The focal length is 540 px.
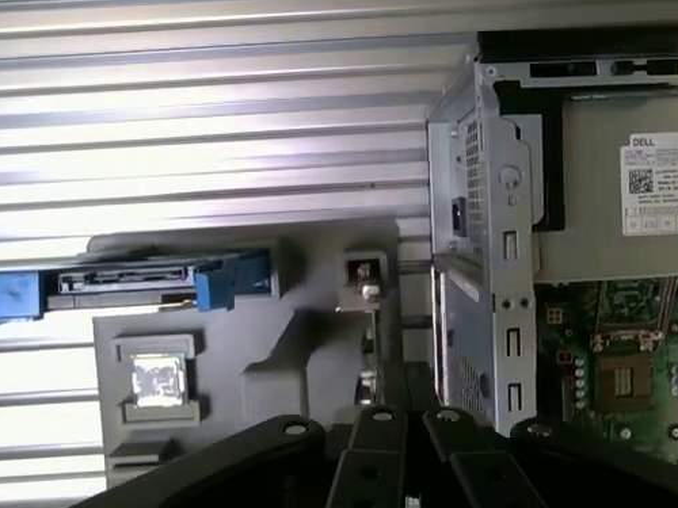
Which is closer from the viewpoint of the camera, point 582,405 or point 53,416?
point 582,405

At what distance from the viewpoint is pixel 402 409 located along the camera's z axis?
0.405 feet

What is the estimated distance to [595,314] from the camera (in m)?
0.353

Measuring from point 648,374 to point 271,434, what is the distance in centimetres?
34.6

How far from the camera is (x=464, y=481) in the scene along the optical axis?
89mm

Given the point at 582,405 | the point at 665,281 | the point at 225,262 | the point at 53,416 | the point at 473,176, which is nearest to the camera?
the point at 225,262

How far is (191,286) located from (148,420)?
196 millimetres

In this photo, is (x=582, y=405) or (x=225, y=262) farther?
(x=582, y=405)

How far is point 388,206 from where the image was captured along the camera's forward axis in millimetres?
377

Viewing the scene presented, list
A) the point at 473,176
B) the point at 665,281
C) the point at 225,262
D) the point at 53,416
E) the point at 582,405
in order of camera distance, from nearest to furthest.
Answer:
the point at 225,262 → the point at 473,176 → the point at 665,281 → the point at 582,405 → the point at 53,416

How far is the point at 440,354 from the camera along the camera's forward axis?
354 millimetres

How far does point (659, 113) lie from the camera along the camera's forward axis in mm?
214

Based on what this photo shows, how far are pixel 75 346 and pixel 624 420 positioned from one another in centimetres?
39.4

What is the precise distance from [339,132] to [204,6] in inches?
5.08

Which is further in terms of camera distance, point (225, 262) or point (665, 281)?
point (665, 281)

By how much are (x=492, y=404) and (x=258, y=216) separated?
223 mm

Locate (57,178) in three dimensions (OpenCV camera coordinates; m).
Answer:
(-0.199, -0.054, 0.386)

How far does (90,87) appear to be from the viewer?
37.9 centimetres

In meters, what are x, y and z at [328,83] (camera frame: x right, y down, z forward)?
(-0.007, -0.120, 0.372)

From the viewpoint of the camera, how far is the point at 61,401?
39.9 cm

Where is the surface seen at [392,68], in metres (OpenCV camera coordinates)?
(0.038, -0.130, 0.369)

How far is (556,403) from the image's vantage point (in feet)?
1.201

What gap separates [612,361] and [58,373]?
39.3 centimetres
